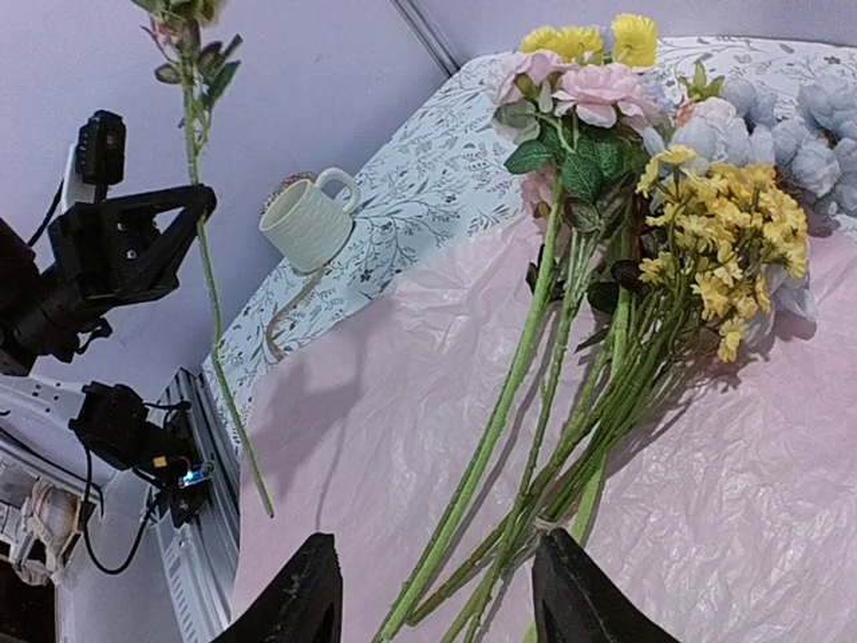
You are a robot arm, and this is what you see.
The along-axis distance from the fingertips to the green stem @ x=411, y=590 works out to 0.093 metres.
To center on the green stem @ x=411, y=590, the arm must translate left.
